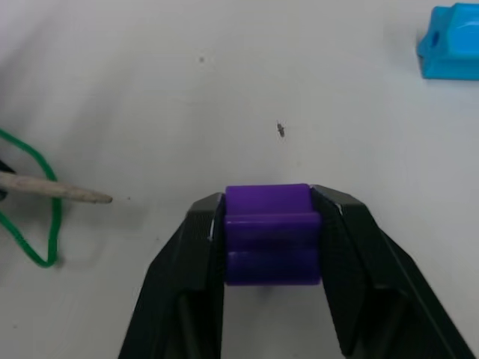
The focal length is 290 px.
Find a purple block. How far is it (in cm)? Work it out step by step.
Position in the image: (268, 232)
Opposite edges: (273, 186), (274, 284)
Size in pixels = √((274 - 273)² + (284 - 186)²) = 98 px
Real size ≈ 2.9 cm
Distance = focal length × real size / size in pixels = 290 × 2.9 / 98 = 8.6 cm
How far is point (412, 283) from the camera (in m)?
0.060
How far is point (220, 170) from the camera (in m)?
0.119
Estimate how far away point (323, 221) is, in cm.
8.0
